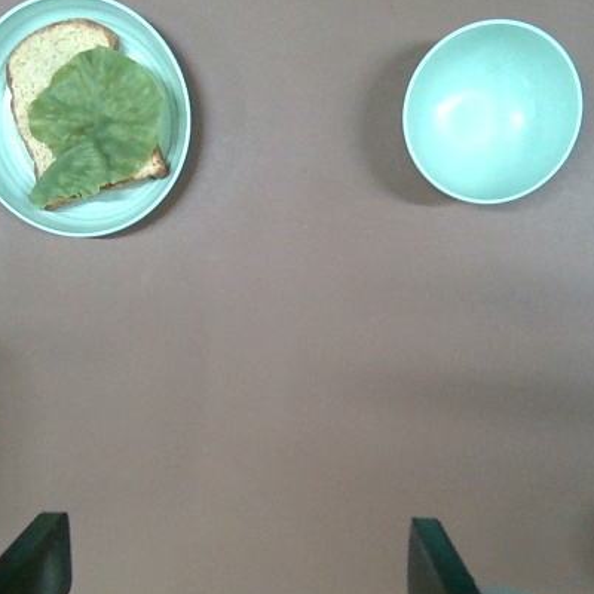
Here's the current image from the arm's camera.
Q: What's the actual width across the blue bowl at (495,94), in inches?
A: Somewhere near 5.3 in.
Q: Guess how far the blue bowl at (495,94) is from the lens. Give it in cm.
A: It's about 47.7 cm away.
